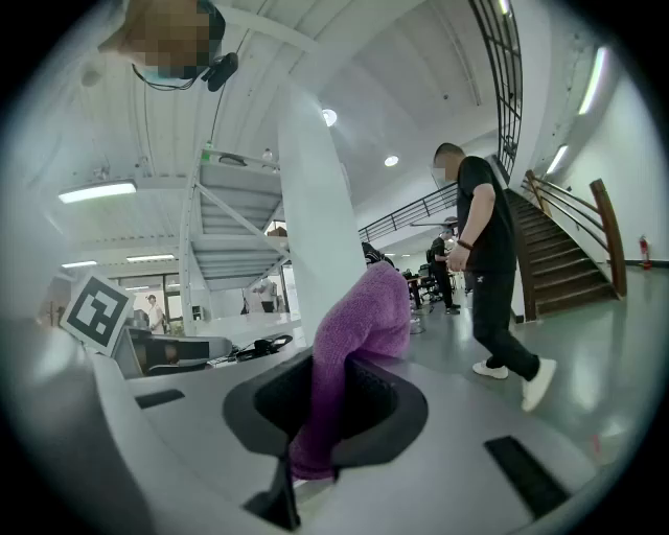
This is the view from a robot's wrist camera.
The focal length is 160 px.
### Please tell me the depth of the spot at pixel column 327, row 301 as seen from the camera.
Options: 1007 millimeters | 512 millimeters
512 millimeters

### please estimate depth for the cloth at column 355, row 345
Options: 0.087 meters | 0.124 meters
0.087 meters

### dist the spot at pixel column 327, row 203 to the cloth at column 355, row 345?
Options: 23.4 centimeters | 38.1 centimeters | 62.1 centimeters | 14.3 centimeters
62.1 centimeters

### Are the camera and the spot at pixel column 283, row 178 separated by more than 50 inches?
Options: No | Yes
No

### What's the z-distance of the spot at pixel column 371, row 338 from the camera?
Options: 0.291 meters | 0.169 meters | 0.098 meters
0.098 meters

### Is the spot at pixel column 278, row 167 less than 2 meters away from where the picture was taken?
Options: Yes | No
Yes

